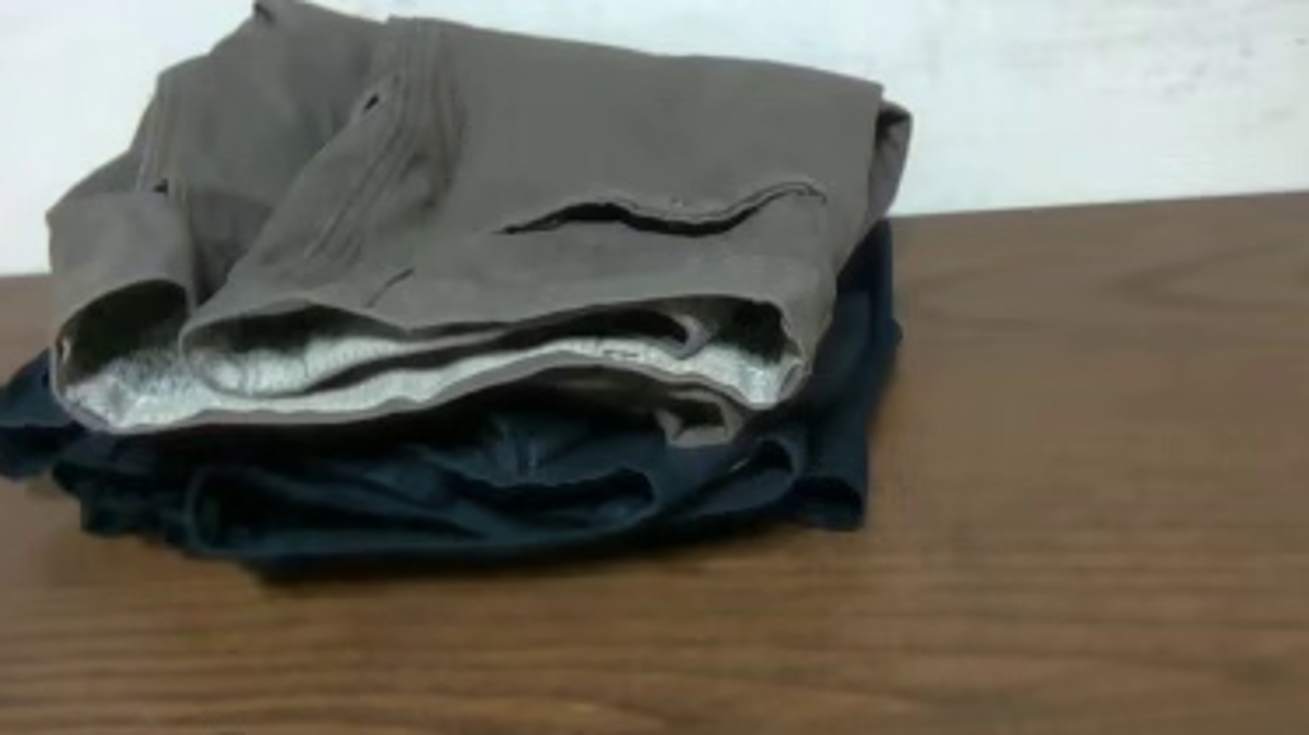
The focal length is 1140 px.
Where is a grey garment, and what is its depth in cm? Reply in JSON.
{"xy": [425, 211], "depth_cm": 42.0}
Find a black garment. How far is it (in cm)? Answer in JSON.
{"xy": [516, 474], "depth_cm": 34.9}
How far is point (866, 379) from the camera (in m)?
0.433
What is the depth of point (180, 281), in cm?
32.4
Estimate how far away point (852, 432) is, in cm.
39.4
